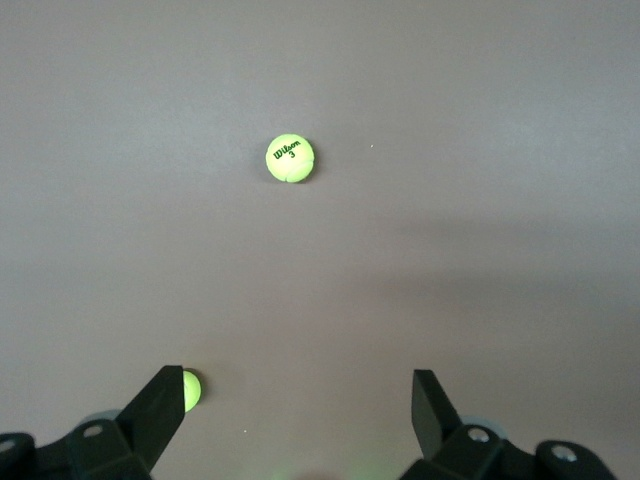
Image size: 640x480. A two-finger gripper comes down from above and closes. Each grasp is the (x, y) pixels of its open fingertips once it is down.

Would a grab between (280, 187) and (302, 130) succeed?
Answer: Yes

